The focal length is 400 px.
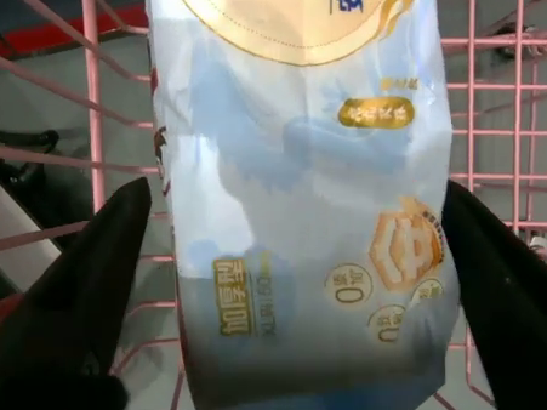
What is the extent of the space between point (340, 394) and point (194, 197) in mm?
65

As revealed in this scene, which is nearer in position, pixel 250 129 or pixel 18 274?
pixel 250 129

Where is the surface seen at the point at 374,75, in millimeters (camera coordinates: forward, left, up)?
(99, -24, 31)

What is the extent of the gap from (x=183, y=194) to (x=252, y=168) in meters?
0.018

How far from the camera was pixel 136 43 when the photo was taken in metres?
0.787

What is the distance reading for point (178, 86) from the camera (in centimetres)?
9.5

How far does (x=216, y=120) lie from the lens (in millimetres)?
95

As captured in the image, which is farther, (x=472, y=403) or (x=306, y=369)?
(x=472, y=403)

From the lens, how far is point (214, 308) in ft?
0.330

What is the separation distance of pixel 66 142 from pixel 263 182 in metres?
0.827

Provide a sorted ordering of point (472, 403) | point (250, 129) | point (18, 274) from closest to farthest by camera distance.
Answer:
point (250, 129) → point (18, 274) → point (472, 403)

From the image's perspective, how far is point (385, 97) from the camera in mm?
99

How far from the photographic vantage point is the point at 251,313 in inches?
3.97

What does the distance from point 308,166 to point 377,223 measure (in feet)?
0.073

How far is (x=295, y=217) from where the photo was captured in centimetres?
9.7

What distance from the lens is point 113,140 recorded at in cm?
80.6

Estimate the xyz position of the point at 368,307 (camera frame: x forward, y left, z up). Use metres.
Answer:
(0.102, -0.024, -0.026)

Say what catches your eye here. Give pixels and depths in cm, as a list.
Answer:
- pack [307,231]: 9.8 cm
